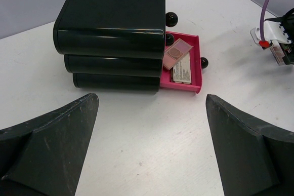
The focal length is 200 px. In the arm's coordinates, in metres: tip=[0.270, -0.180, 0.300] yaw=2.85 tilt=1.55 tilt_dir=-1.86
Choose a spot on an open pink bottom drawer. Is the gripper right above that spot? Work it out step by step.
Open pink bottom drawer: pixel (195, 68)
Where the gripper would land: (144, 178)
Offset right in the image ≈ 0.116 m
Offset up in the image ≈ 0.247 m
Image right, in the arm's axes = (cos(yaw), sin(yaw)) = (cos(2.85), sin(2.85)) = (-0.958, 0.287)
Image up, in the arm's axes = (-sin(yaw), cos(yaw)) = (-0.287, -0.958)
Move = offset right · image right + offset up · image up = 0.116 · (-0.958, 0.287) + 0.247 · (-0.287, -0.958) = (-0.182, -0.203) m
New position = tip + move = (0.270, -0.180) + (-0.182, -0.203) = (0.088, -0.383) m
Length of the move = √((-0.182)² + (-0.203)²) = 0.273 m
Lined up (within 0.02 m)? 0.273 ≥ 0.02, so no
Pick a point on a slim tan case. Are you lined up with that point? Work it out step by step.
Slim tan case: pixel (183, 70)
Where the gripper would land: (144, 178)
Offset right in the image ≈ 0.083 m
Offset up in the image ≈ 0.240 m
Image right, in the arm's axes = (cos(yaw), sin(yaw)) = (cos(2.85), sin(2.85)) = (-0.958, 0.287)
Image up, in the arm's axes = (-sin(yaw), cos(yaw)) = (-0.287, -0.958)
Move = offset right · image right + offset up · image up = 0.083 · (-0.958, 0.287) + 0.240 · (-0.287, -0.958) = (-0.148, -0.206) m
New position = tip + move = (0.270, -0.180) + (-0.148, -0.206) = (0.122, -0.386) m
Length of the move = √((-0.148)² + (-0.206)²) = 0.254 m
Lined up (within 0.02 m)? 0.254 ≥ 0.02, so no
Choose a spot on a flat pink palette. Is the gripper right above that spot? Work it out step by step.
Flat pink palette: pixel (177, 50)
Where the gripper would land: (144, 178)
Offset right in the image ≈ 0.069 m
Offset up in the image ≈ 0.295 m
Image right, in the arm's axes = (cos(yaw), sin(yaw)) = (cos(2.85), sin(2.85)) = (-0.958, 0.287)
Image up, in the arm's axes = (-sin(yaw), cos(yaw)) = (-0.287, -0.958)
Move = offset right · image right + offset up · image up = 0.069 · (-0.958, 0.287) + 0.295 · (-0.287, -0.958) = (-0.151, -0.263) m
New position = tip + move = (0.270, -0.180) + (-0.151, -0.263) = (0.119, -0.443) m
Length of the move = √((-0.151)² + (-0.263)²) = 0.303 m
Lined up (within 0.02 m)? 0.303 ≥ 0.02, so no
